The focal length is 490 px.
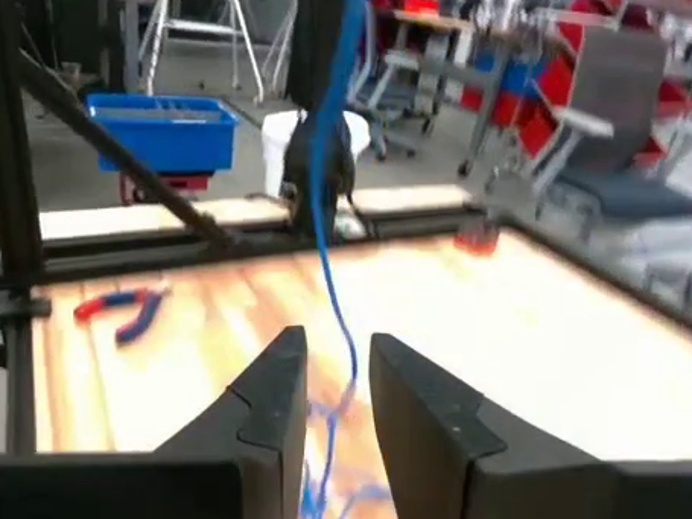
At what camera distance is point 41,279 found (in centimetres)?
48.8

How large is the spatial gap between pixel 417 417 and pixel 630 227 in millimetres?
2356

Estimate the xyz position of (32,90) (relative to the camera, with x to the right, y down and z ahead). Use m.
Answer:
(-0.279, -0.151, 0.409)

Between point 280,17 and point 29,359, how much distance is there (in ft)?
16.622

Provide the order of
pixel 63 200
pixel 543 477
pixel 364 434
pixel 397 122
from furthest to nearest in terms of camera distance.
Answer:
pixel 397 122, pixel 63 200, pixel 364 434, pixel 543 477

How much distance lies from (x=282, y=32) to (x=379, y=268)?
4.833m

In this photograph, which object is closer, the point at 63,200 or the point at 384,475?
the point at 384,475

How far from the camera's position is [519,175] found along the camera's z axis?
3.379 meters

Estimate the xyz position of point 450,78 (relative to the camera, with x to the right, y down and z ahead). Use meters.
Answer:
(0.727, -1.279, 3.582)

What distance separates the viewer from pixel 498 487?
0.183 ft

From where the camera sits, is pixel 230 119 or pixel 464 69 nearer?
pixel 230 119

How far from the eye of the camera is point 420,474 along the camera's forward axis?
0.077m

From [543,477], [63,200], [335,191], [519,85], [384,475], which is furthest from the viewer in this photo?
[519,85]

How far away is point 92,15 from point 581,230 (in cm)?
272.8

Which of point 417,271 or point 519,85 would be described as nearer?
point 417,271

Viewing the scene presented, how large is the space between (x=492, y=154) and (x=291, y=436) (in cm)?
397.8

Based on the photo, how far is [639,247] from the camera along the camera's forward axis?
116.09 inches

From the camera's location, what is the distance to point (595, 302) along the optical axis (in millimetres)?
685

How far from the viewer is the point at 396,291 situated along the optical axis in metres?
0.617

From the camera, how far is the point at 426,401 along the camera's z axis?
74mm

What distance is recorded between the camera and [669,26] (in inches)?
119.00

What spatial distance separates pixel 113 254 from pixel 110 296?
0.083 meters

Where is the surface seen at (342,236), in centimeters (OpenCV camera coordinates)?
(-0.7, -3.1, 68.3)
